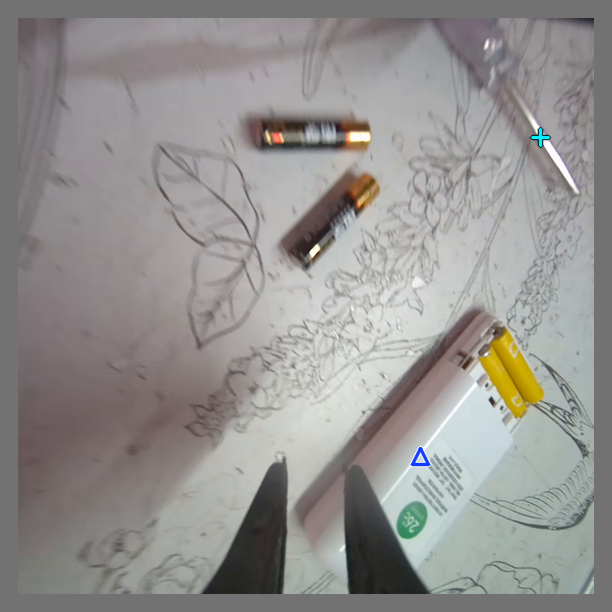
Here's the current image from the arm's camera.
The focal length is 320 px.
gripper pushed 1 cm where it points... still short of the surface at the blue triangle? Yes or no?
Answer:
yes
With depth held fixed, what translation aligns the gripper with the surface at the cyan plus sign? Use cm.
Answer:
11.8 cm right / 8.3 cm up
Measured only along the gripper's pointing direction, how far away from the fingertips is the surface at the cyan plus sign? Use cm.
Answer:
12.0 cm
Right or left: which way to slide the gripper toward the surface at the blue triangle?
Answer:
right
